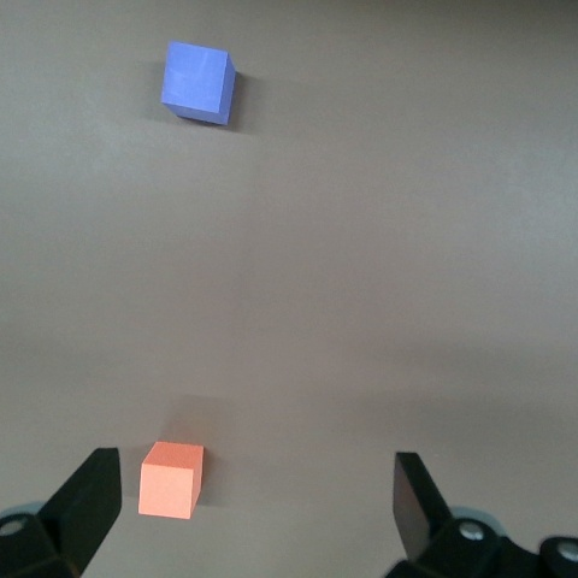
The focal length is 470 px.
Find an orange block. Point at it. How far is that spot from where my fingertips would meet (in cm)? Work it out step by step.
Where the fingertips would meet: at (261, 460), depth ≈ 16.4 cm
Orange block: at (172, 481), depth ≈ 53.0 cm
Forward = object depth − fingertip depth = 53.0 − 16.4 = 36.6 cm
Right of the fingertips ≈ -12.6 cm
Down from the fingertips ≈ 15.8 cm
Straight-line distance = √(forward² + right² + down²) = √(36.6² + (-12.6)² + 15.8²) = 41.8 cm
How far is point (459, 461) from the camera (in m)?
0.586
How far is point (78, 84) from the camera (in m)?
0.520
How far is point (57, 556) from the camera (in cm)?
9.8
